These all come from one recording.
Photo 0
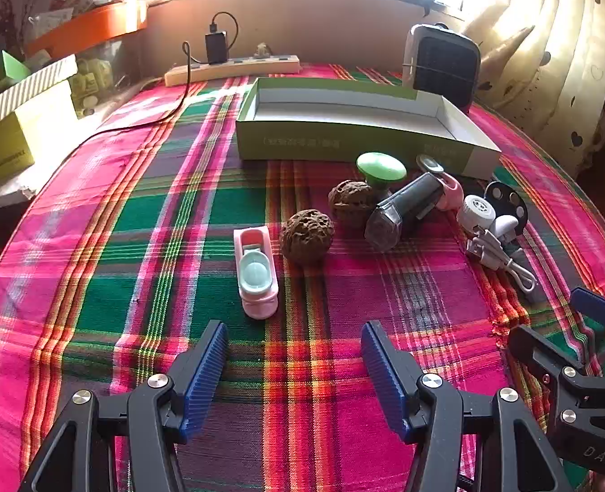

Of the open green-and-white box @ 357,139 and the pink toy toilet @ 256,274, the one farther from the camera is the open green-and-white box.
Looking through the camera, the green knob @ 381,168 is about 17 cm away.
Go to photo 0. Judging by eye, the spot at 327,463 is 9 cm from the camera.
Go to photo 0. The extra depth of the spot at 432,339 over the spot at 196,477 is 5 cm.
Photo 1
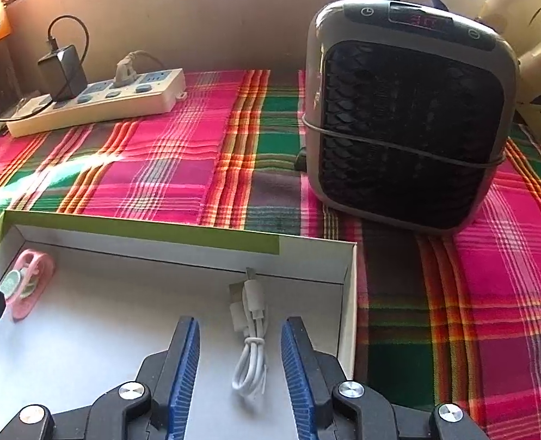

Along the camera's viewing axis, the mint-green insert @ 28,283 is 18 cm out.
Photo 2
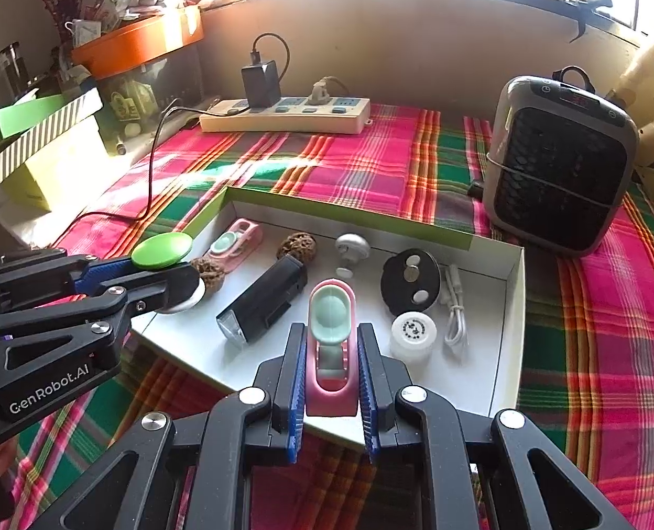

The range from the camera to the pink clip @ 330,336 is 11 cm.
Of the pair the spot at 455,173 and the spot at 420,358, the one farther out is the spot at 455,173.
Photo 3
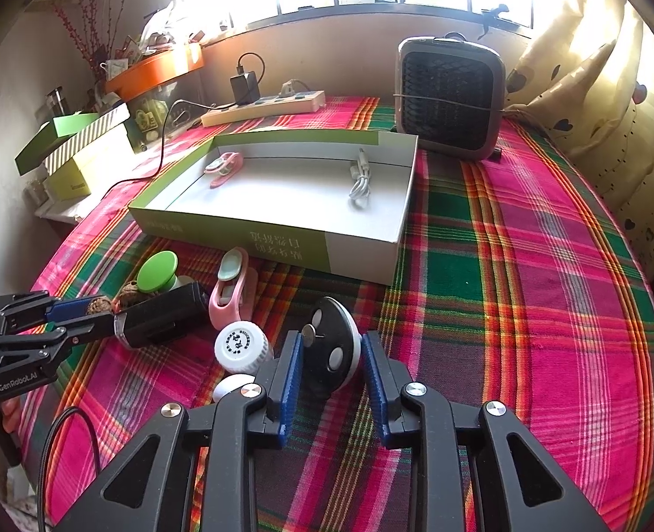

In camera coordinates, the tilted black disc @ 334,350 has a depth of 11 cm.
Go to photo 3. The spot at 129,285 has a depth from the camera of 15 cm.
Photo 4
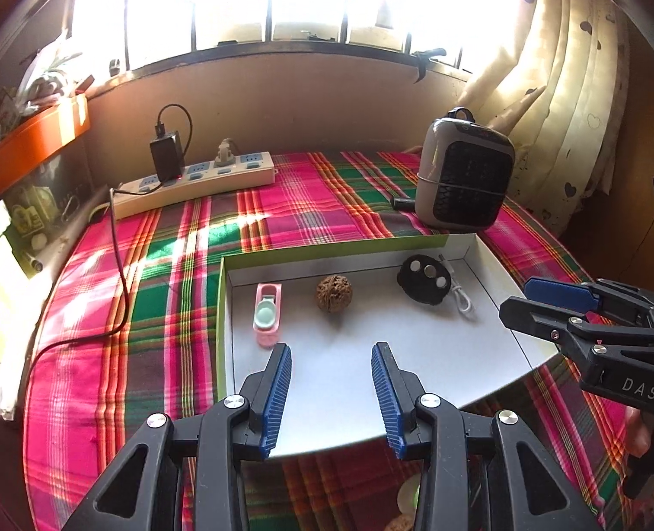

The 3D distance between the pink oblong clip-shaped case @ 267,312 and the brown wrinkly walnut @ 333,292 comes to 5 cm.
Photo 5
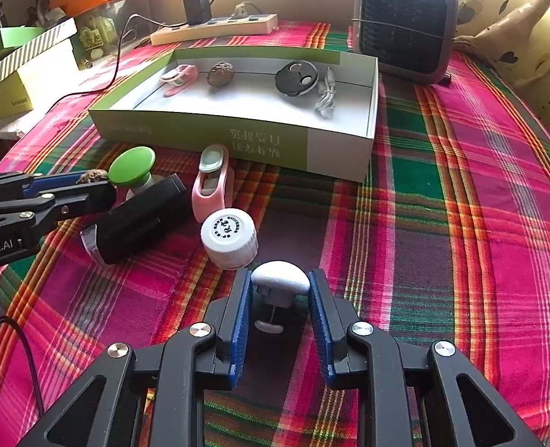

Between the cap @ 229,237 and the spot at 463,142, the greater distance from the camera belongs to the spot at 463,142.
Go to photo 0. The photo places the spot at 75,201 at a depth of 19 cm.
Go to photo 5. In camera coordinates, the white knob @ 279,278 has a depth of 11 cm.
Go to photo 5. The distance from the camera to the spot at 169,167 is 19 cm.
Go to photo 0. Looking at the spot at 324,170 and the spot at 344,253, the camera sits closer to the spot at 344,253.
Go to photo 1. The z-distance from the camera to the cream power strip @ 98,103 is 33 cm.
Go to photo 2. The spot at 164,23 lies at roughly 38 cm from the camera.
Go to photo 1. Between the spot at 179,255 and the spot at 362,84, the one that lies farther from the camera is the spot at 179,255.
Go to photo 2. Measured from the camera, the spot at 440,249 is 22 cm away.
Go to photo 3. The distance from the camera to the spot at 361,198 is 21 cm.
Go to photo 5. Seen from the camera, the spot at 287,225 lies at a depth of 15 cm.
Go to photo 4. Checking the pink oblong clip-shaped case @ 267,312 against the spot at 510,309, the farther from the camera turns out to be the pink oblong clip-shaped case @ 267,312.
